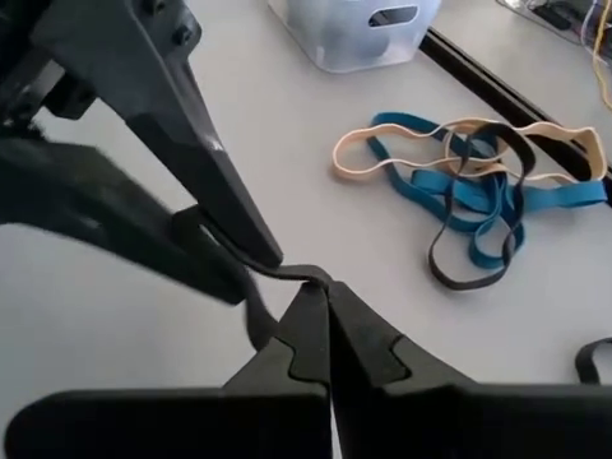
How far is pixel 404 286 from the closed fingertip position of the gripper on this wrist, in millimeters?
200

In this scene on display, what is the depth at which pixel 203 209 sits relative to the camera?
11.0 centimetres

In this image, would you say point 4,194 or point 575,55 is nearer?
point 4,194

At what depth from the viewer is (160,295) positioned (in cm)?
26.8

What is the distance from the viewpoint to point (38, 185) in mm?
95

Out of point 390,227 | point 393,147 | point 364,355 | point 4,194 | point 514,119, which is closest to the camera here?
point 364,355

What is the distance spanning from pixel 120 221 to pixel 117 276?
0.628 feet

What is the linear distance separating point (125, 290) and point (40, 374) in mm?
67

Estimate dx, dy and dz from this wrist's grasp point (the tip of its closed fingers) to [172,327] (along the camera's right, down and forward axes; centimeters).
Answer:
(-8.9, 4.2, 14.7)

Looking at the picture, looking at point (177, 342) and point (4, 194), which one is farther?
point (177, 342)

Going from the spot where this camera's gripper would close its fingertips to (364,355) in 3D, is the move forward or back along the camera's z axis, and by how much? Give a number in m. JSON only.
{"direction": "back", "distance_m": 0.041}

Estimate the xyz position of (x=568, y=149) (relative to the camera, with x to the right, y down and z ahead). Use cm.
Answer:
(24.4, -7.4, 39.6)

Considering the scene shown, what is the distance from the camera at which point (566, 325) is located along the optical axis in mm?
296

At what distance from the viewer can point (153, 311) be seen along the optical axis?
0.261 meters

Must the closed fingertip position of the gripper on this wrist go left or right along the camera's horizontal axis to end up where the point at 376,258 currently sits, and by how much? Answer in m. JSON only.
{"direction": "right", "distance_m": 0.046}

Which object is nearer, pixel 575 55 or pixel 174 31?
pixel 174 31

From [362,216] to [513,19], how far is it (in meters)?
2.739

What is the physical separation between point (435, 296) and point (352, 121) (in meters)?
0.189

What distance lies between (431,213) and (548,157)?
151 mm

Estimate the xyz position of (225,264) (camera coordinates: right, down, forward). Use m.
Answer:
(-0.022, 0.010, 0.112)

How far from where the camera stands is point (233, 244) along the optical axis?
11.1 centimetres

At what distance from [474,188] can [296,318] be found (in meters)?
0.309

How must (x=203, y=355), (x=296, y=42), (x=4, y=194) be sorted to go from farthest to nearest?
(x=296, y=42), (x=203, y=355), (x=4, y=194)

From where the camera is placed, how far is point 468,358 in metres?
0.271

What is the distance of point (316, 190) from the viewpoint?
341 mm

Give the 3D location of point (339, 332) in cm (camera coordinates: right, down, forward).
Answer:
(0.6, 2.0, 8.0)

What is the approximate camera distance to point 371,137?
37.4cm
